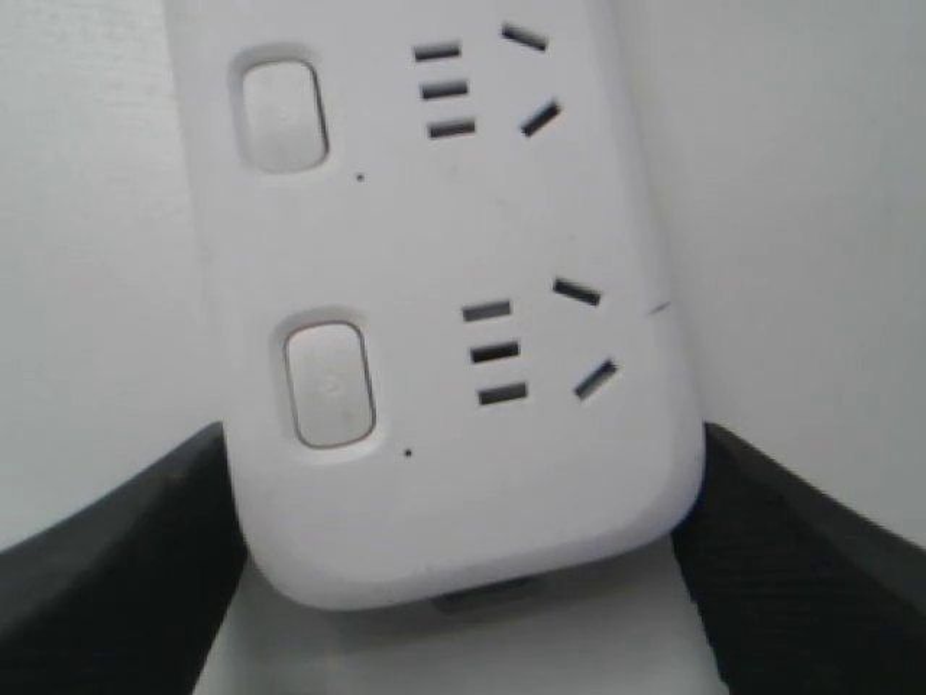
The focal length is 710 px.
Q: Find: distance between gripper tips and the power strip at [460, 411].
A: The fingertips are 26mm from the power strip at [460, 411].
